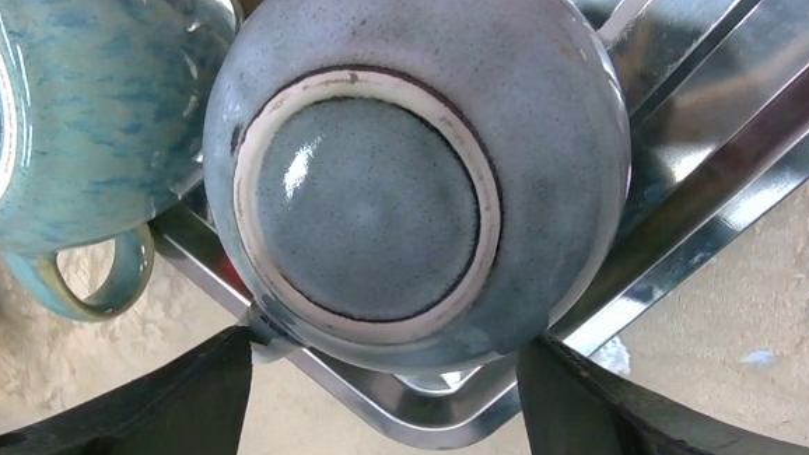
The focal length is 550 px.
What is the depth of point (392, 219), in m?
0.104
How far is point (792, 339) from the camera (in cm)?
17.4
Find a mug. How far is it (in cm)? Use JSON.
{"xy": [417, 147], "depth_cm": 9.9}
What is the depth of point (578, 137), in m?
0.101
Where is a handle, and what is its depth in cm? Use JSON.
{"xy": [38, 273], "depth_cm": 16.9}
